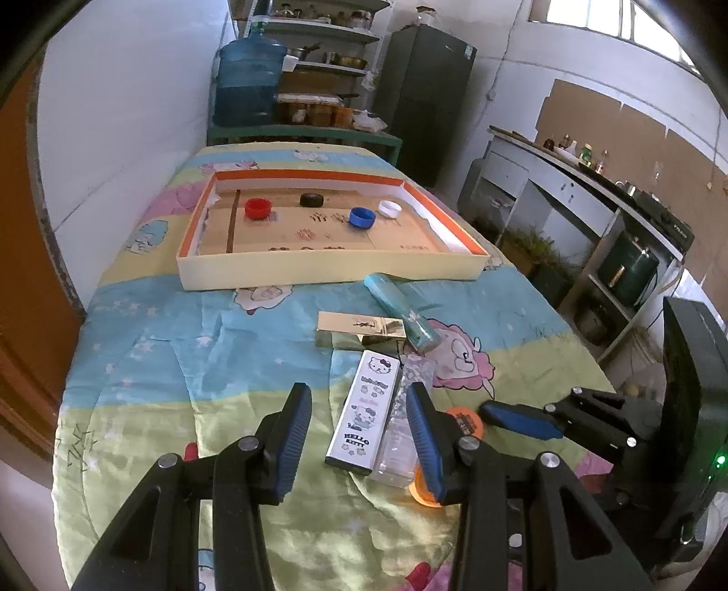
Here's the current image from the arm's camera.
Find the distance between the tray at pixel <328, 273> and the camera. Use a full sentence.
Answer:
The depth of the tray at pixel <328, 273> is 0.226 metres.
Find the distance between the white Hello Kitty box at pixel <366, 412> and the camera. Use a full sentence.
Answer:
The depth of the white Hello Kitty box at pixel <366, 412> is 0.148 metres.
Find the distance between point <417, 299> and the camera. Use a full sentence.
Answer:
The depth of point <417, 299> is 0.241 metres.
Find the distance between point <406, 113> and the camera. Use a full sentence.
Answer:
The depth of point <406, 113> is 1.678 metres.
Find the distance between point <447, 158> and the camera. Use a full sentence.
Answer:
The depth of point <447, 158> is 2.107 metres.
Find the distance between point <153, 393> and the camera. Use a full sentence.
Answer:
The depth of point <153, 393> is 0.129 metres.
